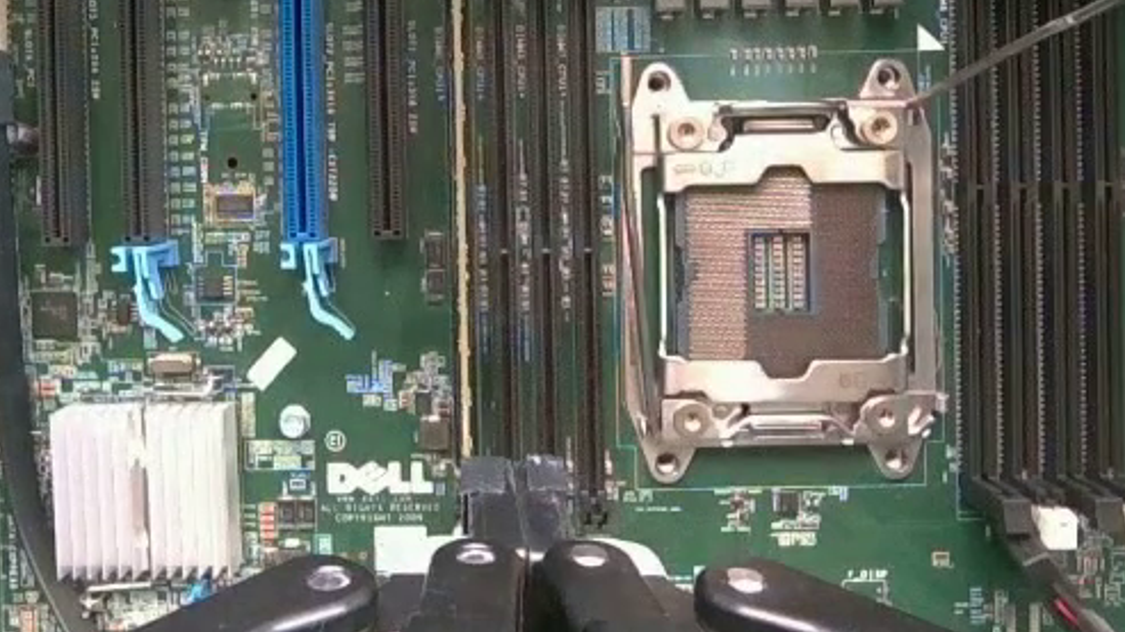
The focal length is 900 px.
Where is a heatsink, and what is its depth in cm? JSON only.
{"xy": [144, 473], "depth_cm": 22.0}
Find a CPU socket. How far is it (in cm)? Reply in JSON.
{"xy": [779, 306], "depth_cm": 22.0}
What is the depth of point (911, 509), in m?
0.221
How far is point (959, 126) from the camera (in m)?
0.219
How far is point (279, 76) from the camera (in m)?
0.220
